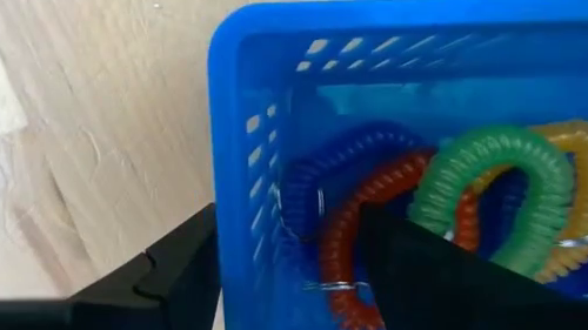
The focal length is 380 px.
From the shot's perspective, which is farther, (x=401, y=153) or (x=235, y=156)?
(x=401, y=153)

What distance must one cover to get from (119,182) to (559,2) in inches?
4.57

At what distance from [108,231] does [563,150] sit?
0.449 ft

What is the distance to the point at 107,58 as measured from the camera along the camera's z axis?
0.109 m

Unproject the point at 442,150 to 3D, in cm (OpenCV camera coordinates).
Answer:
(4.0, -0.4, 10.6)

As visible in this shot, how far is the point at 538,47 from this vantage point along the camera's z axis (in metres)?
0.087

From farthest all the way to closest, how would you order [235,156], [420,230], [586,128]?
[586,128]
[420,230]
[235,156]

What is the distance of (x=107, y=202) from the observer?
119 millimetres

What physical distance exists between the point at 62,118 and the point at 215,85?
0.078m

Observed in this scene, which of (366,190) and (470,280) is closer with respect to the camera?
(470,280)

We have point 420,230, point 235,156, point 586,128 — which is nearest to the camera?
point 235,156

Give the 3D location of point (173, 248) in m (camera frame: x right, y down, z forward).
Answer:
(-0.024, 0.016, 0.074)

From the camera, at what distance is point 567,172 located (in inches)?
4.10

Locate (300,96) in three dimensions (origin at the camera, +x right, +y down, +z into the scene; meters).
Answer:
(0.002, -0.020, 0.114)

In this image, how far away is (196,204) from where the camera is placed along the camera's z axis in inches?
4.79

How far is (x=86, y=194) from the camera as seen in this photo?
11.8 cm

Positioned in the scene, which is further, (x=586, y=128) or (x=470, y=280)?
(x=586, y=128)

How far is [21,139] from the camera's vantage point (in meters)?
0.112

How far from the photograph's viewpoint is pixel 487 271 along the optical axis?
0.070 m

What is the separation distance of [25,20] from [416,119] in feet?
0.395

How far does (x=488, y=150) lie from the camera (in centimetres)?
10.2

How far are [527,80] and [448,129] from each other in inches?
1.06

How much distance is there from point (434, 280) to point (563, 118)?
83 millimetres
